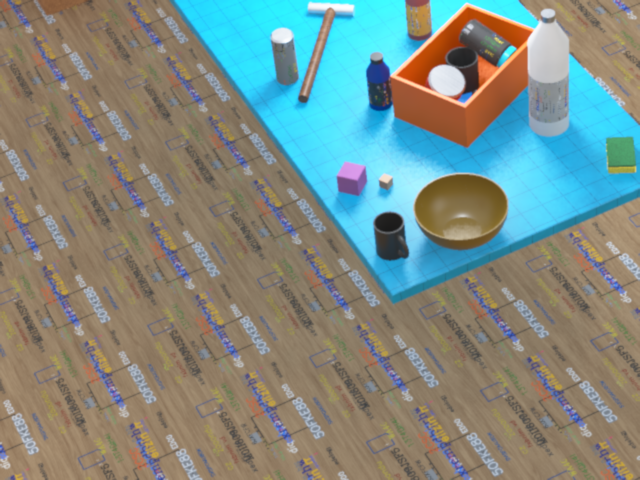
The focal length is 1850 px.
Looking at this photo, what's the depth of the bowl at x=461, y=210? ~12.9 feet
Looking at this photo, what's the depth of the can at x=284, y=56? ~13.9 feet
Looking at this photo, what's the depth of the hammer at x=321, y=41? ~14.3 feet
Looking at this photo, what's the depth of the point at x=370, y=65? ~13.6 feet
